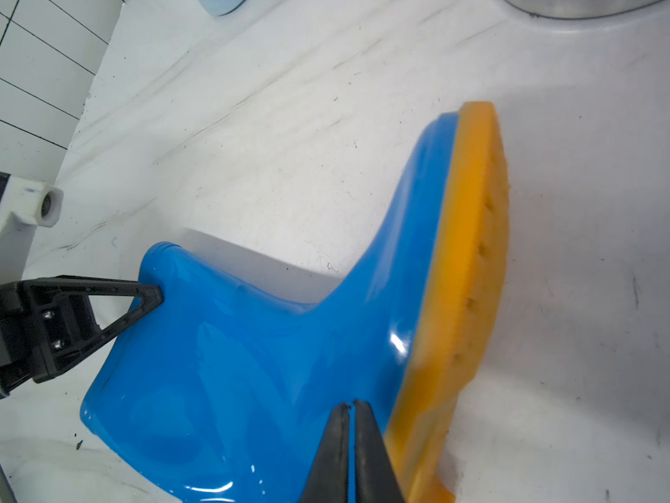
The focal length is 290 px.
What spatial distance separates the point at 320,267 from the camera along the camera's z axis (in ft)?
0.71

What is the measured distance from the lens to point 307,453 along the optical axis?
0.523ft

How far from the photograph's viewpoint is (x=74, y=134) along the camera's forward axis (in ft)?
1.65

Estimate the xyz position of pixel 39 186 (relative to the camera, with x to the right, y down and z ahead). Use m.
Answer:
(-0.219, -0.045, 0.229)

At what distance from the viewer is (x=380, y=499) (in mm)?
63

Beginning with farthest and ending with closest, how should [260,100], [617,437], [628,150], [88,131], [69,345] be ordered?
[88,131], [260,100], [69,345], [628,150], [617,437]

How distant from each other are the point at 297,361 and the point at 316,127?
176mm

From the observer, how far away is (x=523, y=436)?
13.8 cm

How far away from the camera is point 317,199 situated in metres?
0.23

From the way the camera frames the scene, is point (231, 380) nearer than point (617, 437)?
No

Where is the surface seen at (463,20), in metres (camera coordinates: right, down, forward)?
(0.094, -0.156, 0.207)

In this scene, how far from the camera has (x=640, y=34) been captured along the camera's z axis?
15.2cm

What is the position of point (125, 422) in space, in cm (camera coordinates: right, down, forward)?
(-16.3, 12.5, 23.7)

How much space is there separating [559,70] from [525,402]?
18.0 cm

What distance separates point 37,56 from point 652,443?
2.621 ft

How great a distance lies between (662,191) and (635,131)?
33 millimetres

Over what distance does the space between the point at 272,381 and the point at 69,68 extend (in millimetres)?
635

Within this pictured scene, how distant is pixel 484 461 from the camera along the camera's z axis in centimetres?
14.3

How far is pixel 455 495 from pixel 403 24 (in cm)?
30.0

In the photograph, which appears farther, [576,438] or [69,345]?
[69,345]

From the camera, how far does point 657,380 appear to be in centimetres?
12.0

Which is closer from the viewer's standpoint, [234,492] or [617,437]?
[617,437]

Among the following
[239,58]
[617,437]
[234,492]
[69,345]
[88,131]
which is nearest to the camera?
[617,437]
